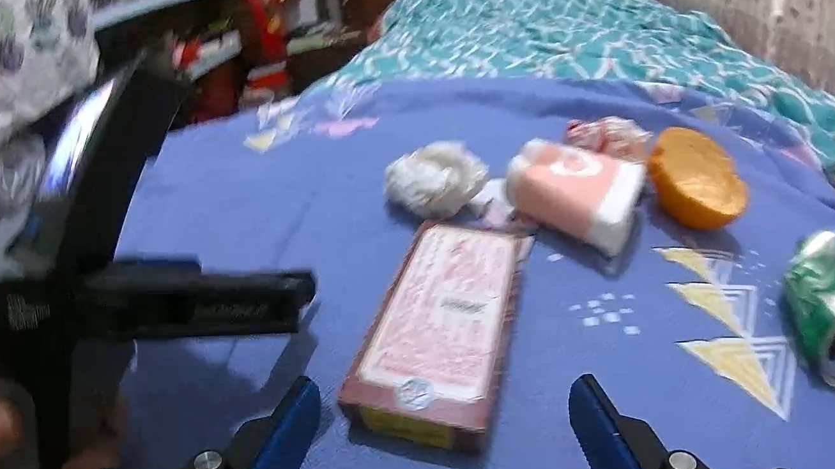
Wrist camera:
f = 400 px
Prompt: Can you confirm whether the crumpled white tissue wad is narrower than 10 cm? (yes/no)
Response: yes

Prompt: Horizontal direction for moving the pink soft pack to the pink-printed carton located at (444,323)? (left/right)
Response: left

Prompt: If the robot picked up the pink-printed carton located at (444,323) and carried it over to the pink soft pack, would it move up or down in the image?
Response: up

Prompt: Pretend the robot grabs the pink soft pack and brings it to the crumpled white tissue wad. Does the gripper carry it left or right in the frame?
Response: left

